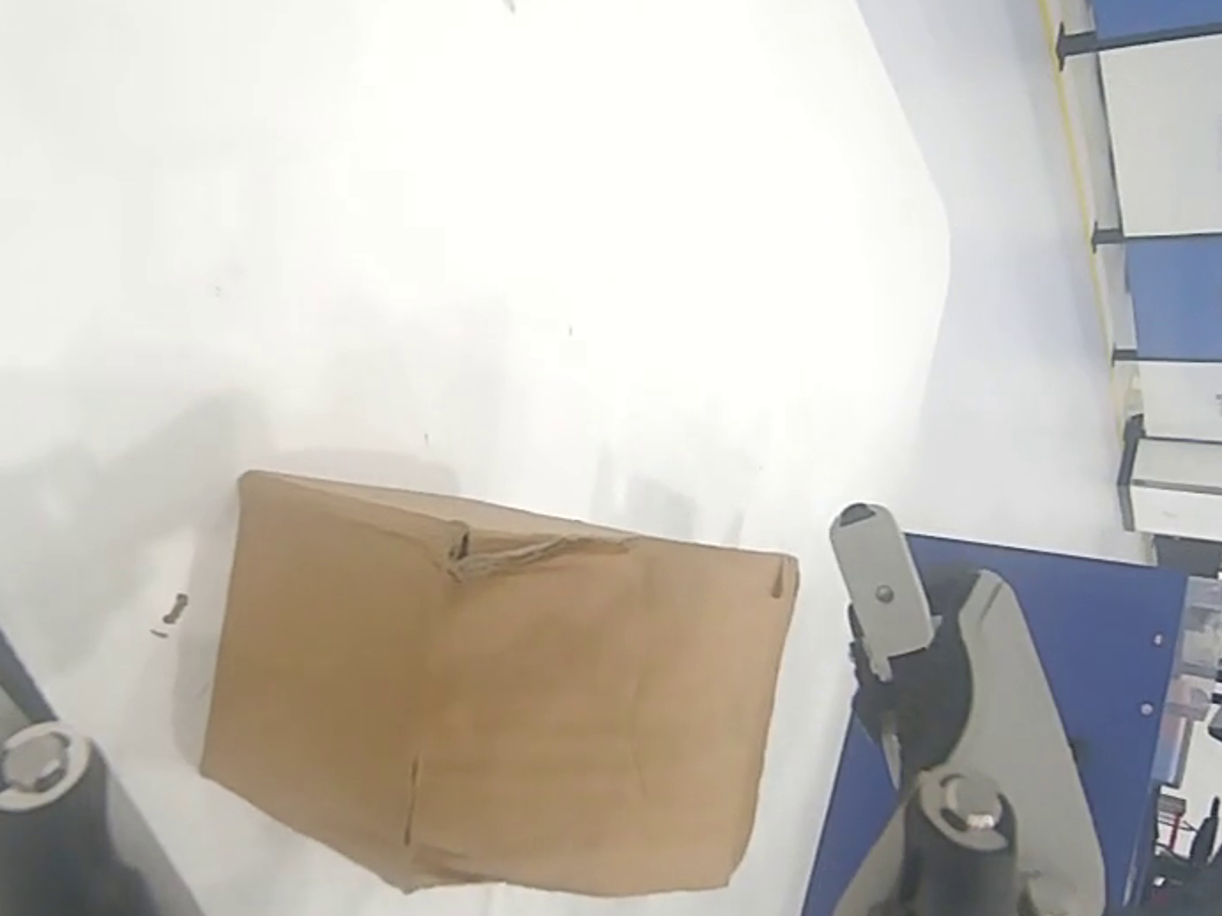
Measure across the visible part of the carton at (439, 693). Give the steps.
Actual size ≈ 14.6 cm
Edges: (181, 647), (764, 753)
Apparent size = √((764 − 181)² + (753 − 647)²) = 593 px
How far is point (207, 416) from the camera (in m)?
0.206
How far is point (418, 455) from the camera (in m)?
0.258
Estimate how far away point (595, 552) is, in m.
0.168
